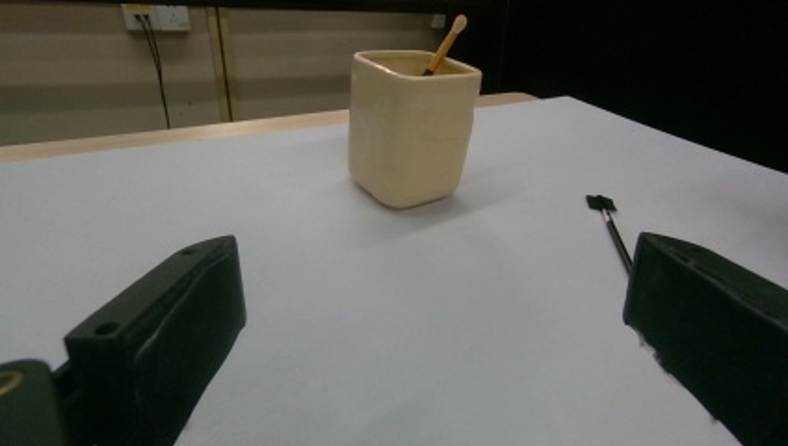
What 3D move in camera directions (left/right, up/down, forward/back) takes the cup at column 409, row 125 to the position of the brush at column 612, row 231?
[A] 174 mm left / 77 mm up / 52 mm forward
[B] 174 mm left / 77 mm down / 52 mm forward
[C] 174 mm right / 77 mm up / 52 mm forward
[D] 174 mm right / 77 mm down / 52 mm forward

[D] 174 mm right / 77 mm down / 52 mm forward

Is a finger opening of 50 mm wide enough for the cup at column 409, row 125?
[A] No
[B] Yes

[A] No

